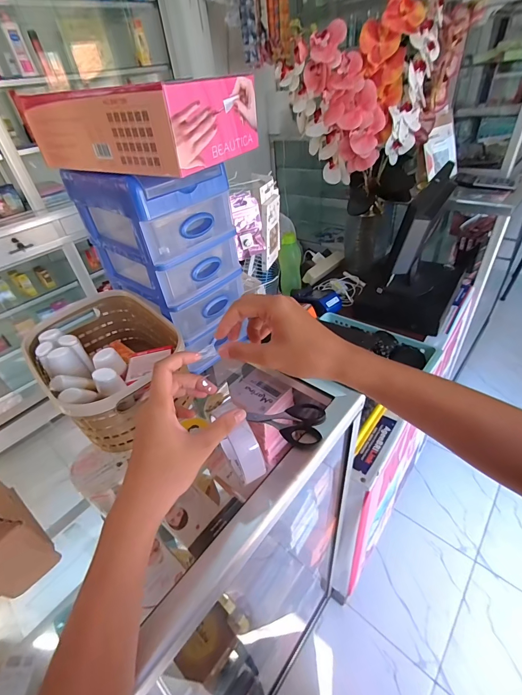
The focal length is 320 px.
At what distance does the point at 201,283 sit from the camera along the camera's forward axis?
430 mm

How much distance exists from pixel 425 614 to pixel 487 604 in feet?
0.662

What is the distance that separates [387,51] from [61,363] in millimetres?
897

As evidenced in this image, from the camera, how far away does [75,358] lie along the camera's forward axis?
42.2 centimetres

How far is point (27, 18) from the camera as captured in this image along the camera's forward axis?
48.56 inches

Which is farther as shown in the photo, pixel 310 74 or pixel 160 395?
pixel 310 74

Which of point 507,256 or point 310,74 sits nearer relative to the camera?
point 310,74

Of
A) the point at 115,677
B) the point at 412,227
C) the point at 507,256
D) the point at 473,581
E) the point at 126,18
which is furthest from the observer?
the point at 507,256

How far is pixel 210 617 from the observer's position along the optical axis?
0.421 meters

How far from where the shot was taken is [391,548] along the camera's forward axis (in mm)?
1177

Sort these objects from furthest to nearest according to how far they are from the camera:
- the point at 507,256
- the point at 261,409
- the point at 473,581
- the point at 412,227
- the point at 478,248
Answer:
the point at 507,256 > the point at 473,581 > the point at 478,248 > the point at 412,227 > the point at 261,409

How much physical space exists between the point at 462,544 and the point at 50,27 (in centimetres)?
260.1

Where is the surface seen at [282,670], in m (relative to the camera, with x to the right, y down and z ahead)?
(0.064, 0.963, 0.965)

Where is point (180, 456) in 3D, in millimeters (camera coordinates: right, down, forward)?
(-65, 89, 263)

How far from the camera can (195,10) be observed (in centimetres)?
165.8

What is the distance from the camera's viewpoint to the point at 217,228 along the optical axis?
0.424 m

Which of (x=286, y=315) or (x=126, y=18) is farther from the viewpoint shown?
(x=126, y=18)

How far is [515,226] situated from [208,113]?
229.0cm

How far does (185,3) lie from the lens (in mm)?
1611

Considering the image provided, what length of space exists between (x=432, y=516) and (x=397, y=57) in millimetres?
1440

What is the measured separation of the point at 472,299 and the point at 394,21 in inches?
29.44

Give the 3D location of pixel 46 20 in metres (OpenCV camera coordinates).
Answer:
(-0.870, -1.326, 1.311)

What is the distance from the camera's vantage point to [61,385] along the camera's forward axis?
383 millimetres
